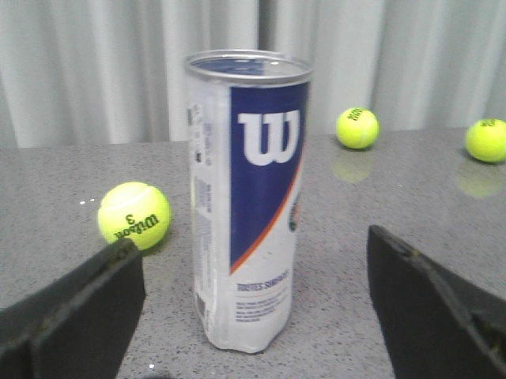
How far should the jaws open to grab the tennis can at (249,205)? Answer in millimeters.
68
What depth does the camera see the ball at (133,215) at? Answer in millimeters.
353
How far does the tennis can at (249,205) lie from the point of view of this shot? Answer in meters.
0.229
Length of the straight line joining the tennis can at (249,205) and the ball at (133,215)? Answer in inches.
6.5
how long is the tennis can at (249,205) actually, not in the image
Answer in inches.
8.3
